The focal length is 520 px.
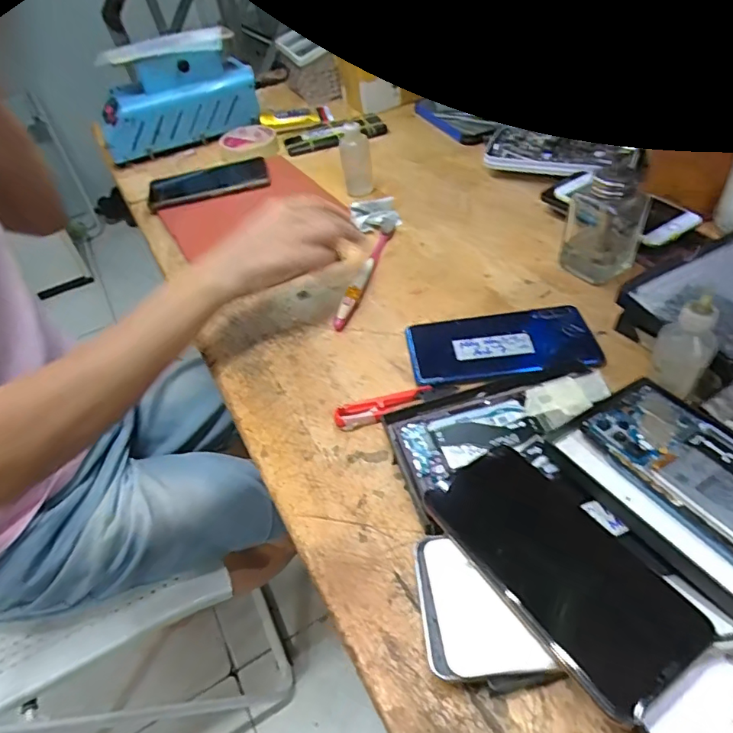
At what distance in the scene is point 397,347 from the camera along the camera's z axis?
0.461 m

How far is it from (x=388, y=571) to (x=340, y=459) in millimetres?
91

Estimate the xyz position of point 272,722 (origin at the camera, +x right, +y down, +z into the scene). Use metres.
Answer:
(-0.158, 0.596, 0.873)

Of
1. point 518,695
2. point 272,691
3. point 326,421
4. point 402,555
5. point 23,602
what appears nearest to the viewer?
point 518,695

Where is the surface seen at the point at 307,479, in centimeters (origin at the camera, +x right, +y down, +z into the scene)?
(-4.3, 8.2, 37.9)

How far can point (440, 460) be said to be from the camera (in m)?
0.364

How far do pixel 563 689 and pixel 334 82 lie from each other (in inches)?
33.21

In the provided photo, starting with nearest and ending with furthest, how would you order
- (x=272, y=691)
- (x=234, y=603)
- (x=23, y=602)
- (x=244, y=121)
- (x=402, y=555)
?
1. (x=402, y=555)
2. (x=23, y=602)
3. (x=244, y=121)
4. (x=272, y=691)
5. (x=234, y=603)

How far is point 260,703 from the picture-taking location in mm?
879

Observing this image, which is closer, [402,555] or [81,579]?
[402,555]

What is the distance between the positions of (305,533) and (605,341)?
0.951ft

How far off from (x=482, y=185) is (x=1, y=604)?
2.283 feet

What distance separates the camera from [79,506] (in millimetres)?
584

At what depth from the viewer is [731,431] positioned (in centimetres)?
33.6

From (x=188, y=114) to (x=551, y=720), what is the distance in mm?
786

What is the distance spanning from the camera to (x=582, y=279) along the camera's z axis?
500 millimetres

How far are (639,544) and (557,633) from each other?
0.261 metres

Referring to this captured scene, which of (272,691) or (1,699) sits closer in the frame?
(1,699)

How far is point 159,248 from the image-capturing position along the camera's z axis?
1.977 ft

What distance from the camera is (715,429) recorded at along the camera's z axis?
0.335 meters

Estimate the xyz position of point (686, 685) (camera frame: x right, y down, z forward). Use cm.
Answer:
(16.2, 16.2, 26.4)

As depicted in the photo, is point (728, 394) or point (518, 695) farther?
point (728, 394)

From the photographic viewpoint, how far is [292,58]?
31.15 inches
